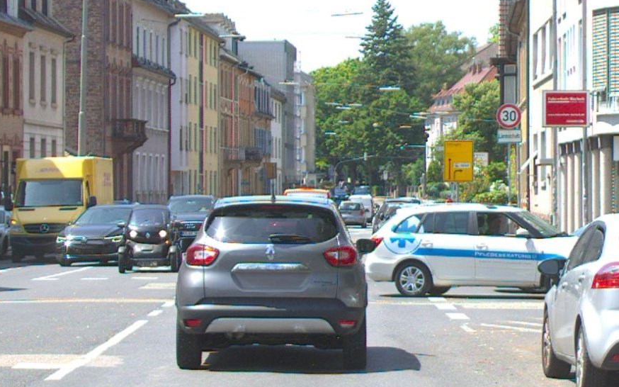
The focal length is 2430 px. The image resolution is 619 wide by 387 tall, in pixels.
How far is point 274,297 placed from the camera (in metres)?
21.3

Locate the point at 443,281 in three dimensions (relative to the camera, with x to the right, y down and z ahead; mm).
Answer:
(2155, 1419, 39155)

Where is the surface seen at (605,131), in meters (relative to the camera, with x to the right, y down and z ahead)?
(6.51, -1.35, 53.21)

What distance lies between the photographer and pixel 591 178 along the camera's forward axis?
60555 mm

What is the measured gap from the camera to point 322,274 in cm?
2129

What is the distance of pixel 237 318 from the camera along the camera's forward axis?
21.3 metres

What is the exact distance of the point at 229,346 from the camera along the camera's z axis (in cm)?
2186

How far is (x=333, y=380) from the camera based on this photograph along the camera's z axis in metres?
20.9

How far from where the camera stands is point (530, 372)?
22.1 metres

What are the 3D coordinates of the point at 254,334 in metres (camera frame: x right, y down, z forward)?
(-0.48, 1.22, 21.21)

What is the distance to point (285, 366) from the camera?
22.5m

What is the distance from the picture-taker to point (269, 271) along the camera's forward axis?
69.8ft
